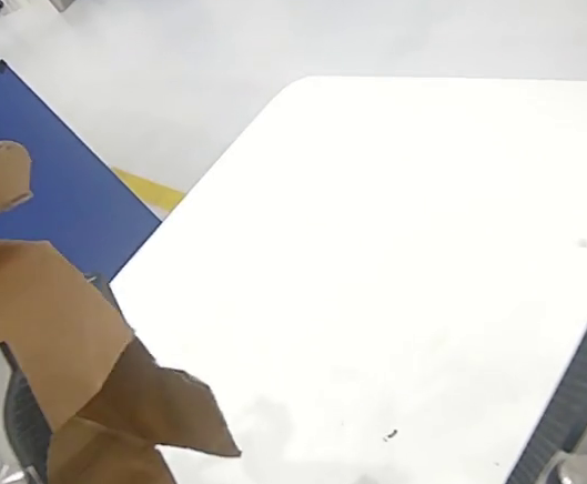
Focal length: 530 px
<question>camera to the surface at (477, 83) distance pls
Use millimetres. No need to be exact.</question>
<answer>614 millimetres</answer>
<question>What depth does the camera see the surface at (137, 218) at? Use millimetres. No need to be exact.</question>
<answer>1700 millimetres</answer>
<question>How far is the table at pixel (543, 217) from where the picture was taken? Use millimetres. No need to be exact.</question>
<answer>458 millimetres</answer>
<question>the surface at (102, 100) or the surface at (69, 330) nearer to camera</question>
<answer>the surface at (69, 330)</answer>
